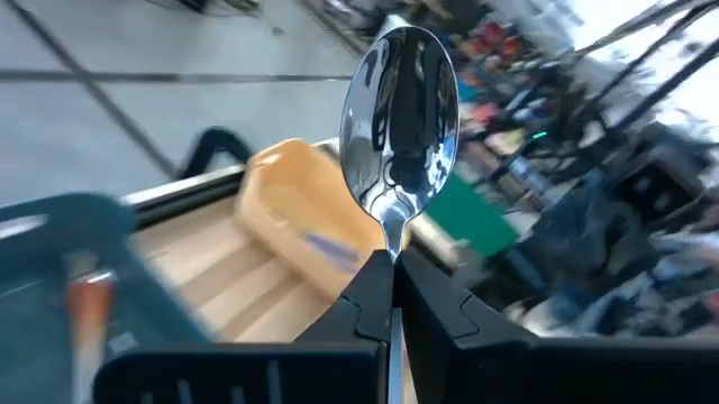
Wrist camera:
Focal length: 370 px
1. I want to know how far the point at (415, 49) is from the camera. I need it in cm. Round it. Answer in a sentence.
I'd estimate 10 centimeters.
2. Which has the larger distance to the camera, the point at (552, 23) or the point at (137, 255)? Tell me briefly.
The point at (552, 23), by depth.
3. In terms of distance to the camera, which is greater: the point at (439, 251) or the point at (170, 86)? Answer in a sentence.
I'd go with the point at (170, 86).
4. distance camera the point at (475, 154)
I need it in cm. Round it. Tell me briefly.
149 centimeters or so.
